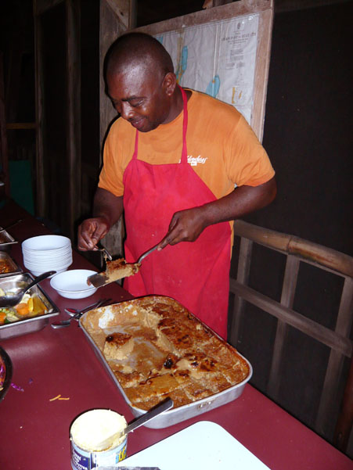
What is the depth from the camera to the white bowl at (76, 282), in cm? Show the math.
Edges: (52, 288), (96, 288)
Real size parallel to the image plane ≈ 23.0 cm
Apparent size = 96 - 52 = 44 px
Focal length ≈ 380 px
Distance = focal length · real size / apparent size = 380 · 23.0 / 44 = 198.6 cm
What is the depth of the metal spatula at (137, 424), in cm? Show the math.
Edges: (98, 449), (172, 400)
Real size parallel to the image plane ≈ 22.9 cm
Apparent size = √((172 - 98)² + (449 - 400)²) = 89 px
Distance = focal length · real size / apparent size = 380 · 22.9 / 89 = 97.8 cm
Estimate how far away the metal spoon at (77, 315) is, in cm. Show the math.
Edges: (53, 328), (108, 298)
Real size parallel to the image plane ≈ 27.5 cm
Apparent size = √((108 - 53)² + (328 - 298)²) = 63 px
Distance = focal length · real size / apparent size = 380 · 27.5 / 63 = 165.9 cm
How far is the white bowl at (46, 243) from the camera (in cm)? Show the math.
Edges: (21, 244), (70, 241)
Real size parallel to the image plane ≈ 31.1 cm
Apparent size = √((70 - 21)² + (244 - 241)²) = 49 px
Distance = focal length · real size / apparent size = 380 · 31.1 / 49 = 241.2 cm
